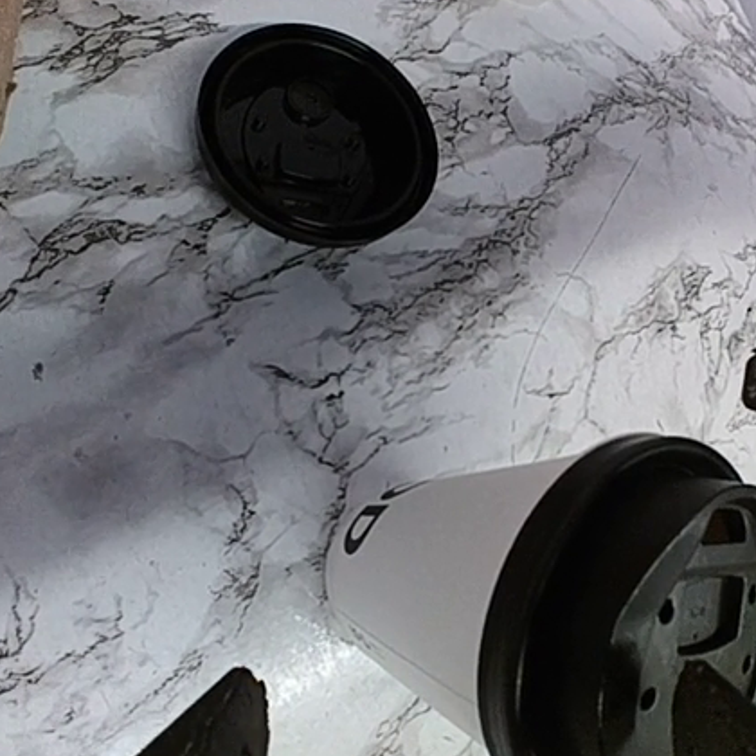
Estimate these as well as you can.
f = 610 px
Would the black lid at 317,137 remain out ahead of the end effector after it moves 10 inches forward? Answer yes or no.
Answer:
no
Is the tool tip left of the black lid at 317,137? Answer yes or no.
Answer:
no
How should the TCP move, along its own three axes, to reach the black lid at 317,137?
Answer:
left 2.2 inches, up 3.3 inches, forward 6.6 inches
